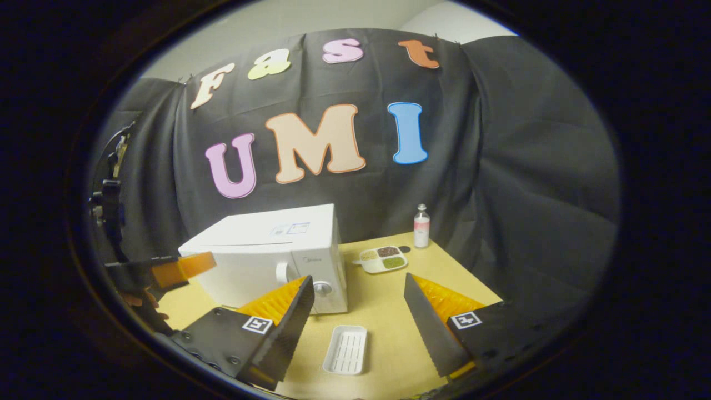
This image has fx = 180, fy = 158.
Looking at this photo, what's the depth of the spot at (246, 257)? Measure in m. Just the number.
0.291
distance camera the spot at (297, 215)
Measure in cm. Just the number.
47.2
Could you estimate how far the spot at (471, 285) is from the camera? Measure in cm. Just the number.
38.0
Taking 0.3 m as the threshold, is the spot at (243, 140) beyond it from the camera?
yep
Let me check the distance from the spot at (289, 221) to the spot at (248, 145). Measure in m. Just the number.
0.453
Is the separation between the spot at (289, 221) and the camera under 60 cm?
yep
